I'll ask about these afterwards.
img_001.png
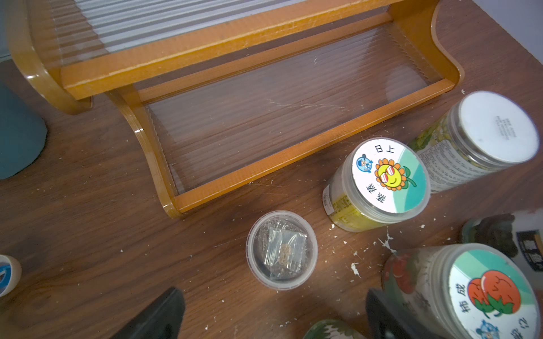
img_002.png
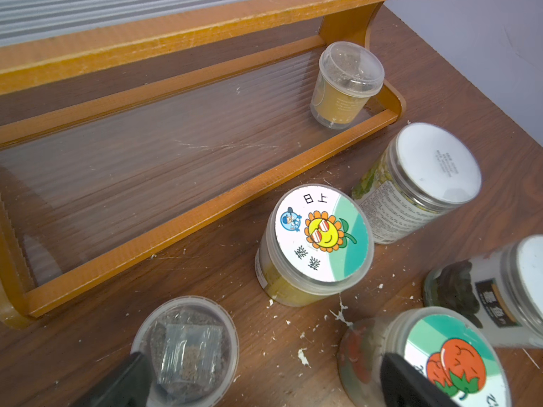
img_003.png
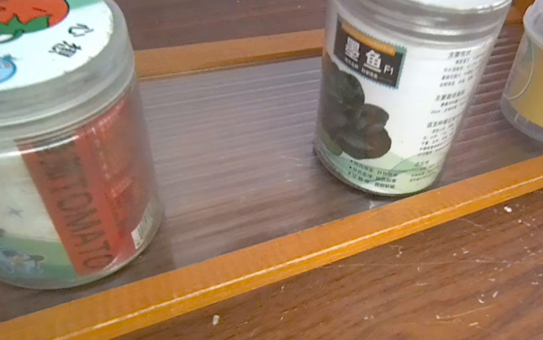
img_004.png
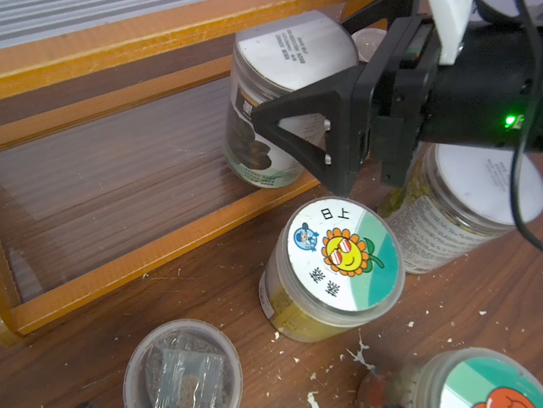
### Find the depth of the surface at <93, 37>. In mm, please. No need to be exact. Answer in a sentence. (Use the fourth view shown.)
Its depth is about 143 mm.

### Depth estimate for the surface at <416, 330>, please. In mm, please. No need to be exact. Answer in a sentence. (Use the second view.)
It's 165 mm away.

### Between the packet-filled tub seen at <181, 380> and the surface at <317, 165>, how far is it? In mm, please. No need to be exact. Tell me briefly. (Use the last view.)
Roughly 150 mm in a straight line.

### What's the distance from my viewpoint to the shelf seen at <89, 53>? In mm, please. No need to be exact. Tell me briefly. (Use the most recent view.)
Close to 138 mm.

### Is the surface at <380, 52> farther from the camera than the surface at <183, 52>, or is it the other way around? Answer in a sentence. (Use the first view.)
It's the surface at <380, 52>.

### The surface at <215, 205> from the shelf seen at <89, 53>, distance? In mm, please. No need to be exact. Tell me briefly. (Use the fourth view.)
Roughly 168 mm in a straight line.

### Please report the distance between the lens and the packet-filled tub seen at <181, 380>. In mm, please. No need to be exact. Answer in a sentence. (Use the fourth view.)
The depth is 155 mm.

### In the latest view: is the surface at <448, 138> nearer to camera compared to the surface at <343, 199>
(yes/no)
yes

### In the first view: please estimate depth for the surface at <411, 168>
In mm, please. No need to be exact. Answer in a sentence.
That's 193 mm.

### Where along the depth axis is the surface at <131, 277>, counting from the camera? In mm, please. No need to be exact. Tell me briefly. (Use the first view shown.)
About 222 mm from the camera.

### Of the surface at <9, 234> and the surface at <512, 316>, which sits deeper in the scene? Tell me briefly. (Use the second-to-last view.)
the surface at <512, 316>

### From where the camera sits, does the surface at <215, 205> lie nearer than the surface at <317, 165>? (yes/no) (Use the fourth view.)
no

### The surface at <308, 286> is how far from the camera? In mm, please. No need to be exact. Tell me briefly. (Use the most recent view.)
Looks like 181 mm.

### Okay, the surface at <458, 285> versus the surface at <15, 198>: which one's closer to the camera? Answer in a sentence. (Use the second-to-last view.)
The surface at <15, 198> is closer.

